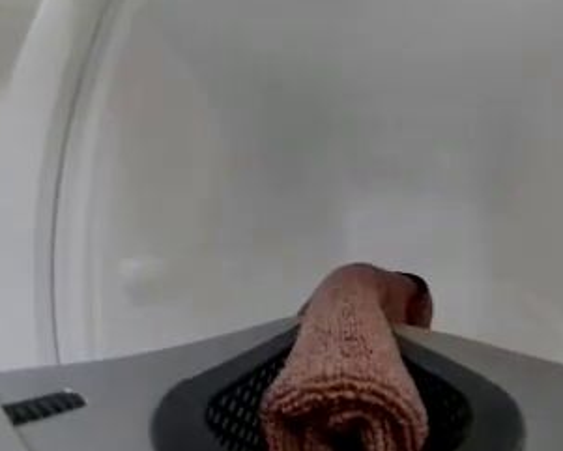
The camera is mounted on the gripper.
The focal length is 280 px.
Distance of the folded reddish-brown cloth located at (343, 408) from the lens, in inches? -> Approximately 2.3 in
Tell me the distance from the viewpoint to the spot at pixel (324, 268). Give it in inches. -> Approximately 9.7 in
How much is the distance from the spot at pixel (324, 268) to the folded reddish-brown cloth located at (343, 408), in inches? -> Approximately 7.5 in
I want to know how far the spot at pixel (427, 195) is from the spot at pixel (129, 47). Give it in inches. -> Approximately 8.9 in
